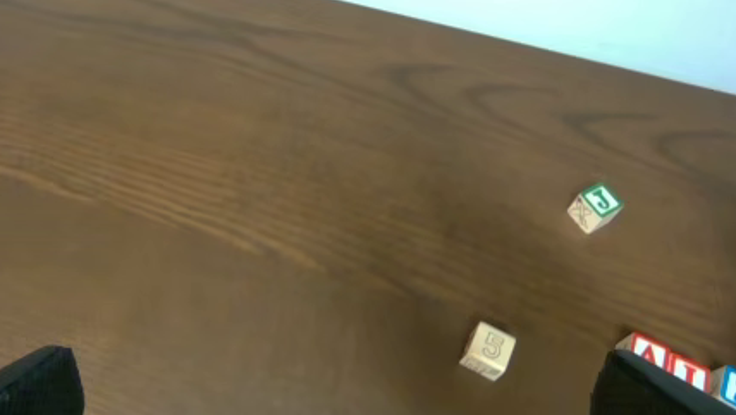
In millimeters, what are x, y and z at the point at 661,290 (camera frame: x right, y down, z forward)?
(259, 73, 514)

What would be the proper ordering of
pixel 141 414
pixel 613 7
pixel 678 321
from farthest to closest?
pixel 613 7 > pixel 678 321 > pixel 141 414

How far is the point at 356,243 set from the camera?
19.89 inches

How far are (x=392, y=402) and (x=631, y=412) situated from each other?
371mm

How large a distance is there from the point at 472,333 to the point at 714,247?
257 mm

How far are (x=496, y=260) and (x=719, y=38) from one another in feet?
1.267

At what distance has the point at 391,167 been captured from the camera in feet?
1.813

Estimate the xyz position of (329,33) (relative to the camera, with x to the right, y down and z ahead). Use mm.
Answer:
(-46, -203, 642)

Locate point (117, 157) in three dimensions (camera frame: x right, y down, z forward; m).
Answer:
(-0.243, -0.048, 0.525)

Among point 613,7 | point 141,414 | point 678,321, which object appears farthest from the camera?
point 613,7

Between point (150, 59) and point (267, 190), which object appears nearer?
point (267, 190)

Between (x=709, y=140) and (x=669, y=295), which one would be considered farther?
(x=709, y=140)

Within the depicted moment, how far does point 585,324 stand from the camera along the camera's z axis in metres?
0.489

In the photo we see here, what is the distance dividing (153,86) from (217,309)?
0.263m

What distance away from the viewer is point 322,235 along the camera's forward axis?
507 mm

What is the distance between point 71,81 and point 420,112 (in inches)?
14.70

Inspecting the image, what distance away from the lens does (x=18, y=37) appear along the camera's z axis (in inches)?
23.38

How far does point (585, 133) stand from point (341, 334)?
341 mm

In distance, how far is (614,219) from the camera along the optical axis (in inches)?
21.56

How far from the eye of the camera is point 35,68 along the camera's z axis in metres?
0.574

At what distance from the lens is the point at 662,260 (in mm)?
529

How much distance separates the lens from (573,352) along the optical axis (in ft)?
1.561

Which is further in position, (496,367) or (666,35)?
(666,35)
